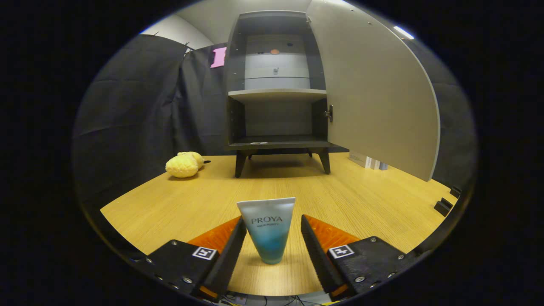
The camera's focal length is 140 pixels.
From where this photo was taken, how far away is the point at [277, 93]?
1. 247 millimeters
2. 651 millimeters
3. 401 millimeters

3

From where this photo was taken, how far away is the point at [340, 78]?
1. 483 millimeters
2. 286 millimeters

2

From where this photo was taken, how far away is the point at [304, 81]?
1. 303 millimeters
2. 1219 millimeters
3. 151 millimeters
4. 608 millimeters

4

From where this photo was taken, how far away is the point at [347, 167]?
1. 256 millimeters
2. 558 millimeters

2

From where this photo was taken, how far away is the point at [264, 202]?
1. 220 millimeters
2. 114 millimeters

2

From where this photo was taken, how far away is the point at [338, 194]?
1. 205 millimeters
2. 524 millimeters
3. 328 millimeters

3

